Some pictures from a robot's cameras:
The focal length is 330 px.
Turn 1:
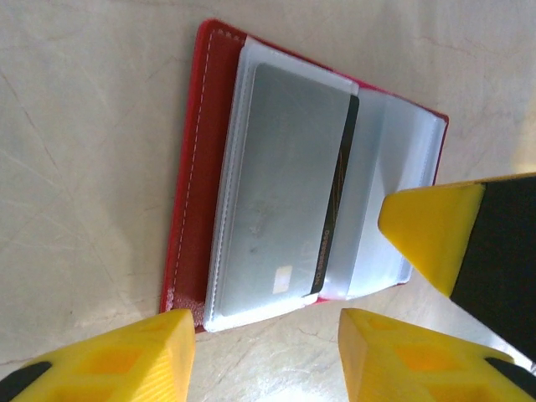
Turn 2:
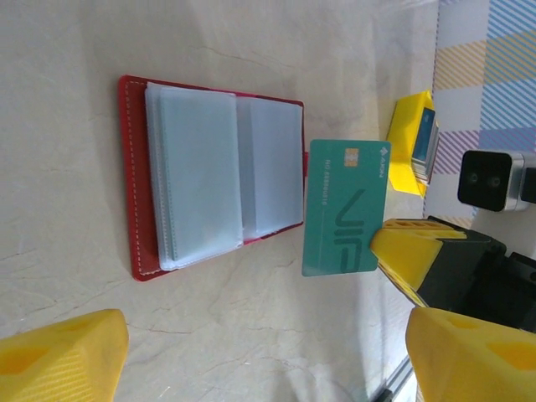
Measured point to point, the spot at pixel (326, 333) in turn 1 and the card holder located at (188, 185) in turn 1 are 118 mm apart.
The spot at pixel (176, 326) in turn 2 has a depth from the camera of 195 mm.
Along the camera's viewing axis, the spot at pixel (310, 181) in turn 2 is 195 mm out.
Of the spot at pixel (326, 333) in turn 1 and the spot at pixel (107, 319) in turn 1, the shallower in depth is the spot at pixel (107, 319) in turn 1.
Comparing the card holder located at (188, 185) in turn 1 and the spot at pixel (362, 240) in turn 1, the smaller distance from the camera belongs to the card holder located at (188, 185) in turn 1.
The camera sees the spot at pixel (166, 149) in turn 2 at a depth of 165 mm.
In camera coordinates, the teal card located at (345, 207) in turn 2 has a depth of 204 mm.
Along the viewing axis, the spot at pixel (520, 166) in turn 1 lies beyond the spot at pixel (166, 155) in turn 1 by 198 mm.
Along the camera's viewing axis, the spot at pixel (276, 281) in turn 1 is 126 mm out.
